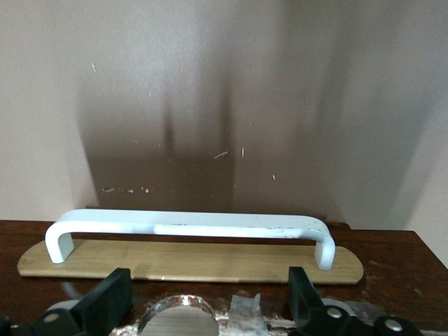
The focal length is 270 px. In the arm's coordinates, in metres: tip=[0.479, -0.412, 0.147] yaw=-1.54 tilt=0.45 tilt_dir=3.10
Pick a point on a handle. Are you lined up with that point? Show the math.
Handle: at (204, 224)
Going straight down, the gripper lands at: (220, 155)
Gap right in the image ~ -0.005 m
Gap up in the image ~ 0.012 m (measured parallel to the ground, though from here the point appears below the landing spot)
Image right, in the arm's axes = (cos(yaw), sin(yaw)) = (cos(-1.54), sin(-1.54)) = (0.031, -1.000)
Image up, in the arm's axes = (-sin(yaw), cos(yaw)) = (1.000, 0.031)
Move = gap right * image right + gap up * image up = -0.005 * (0.031, -1.000) + 0.012 * (1.000, 0.031) = (0.012, 0.005) m
Goal = tip + move = (0.479, -0.412) + (0.012, 0.005) = (0.491, -0.407) m
Length of the move = sqrt(0.012**2 + 0.005**2) = 0.013 m
Lined up (within 0.02 m)? 0.013 < 0.02, so yes
